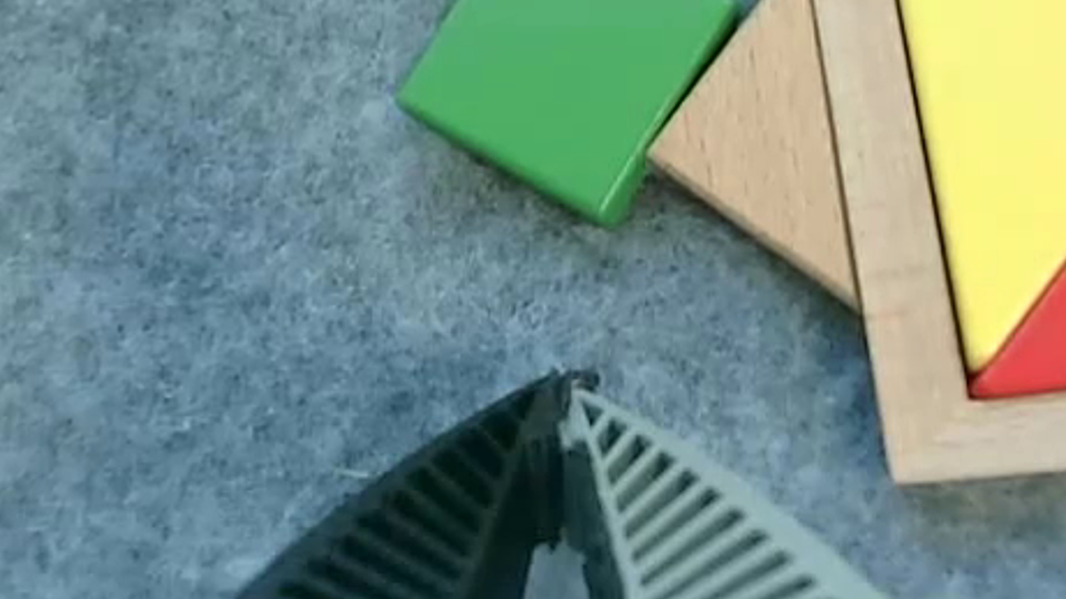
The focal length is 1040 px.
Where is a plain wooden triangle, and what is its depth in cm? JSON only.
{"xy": [745, 144], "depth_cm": 13.8}
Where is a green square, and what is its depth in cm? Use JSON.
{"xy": [576, 40], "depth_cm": 14.5}
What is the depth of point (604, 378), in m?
0.15
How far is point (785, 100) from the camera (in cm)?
13.8
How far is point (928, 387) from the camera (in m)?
0.13
